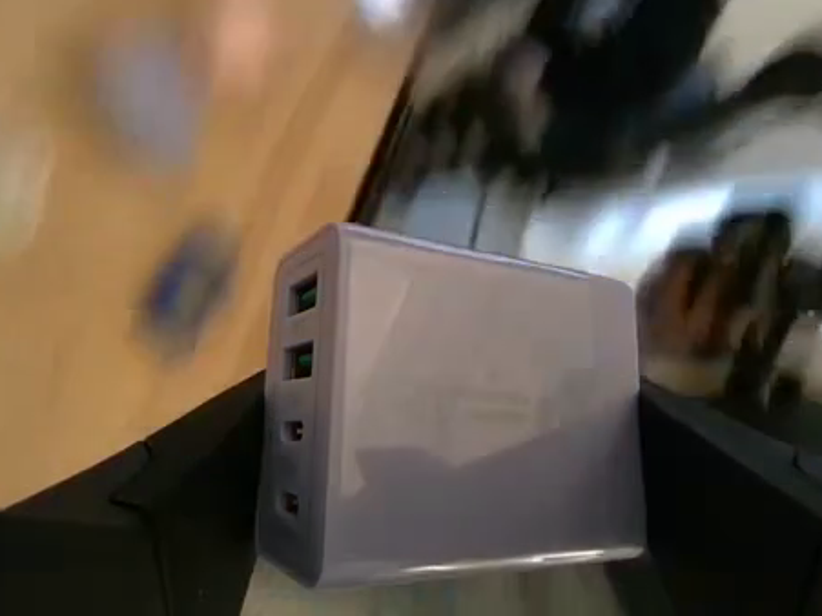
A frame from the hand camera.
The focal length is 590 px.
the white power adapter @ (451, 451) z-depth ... 8.0 centimetres
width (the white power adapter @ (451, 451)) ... 5.7 centimetres
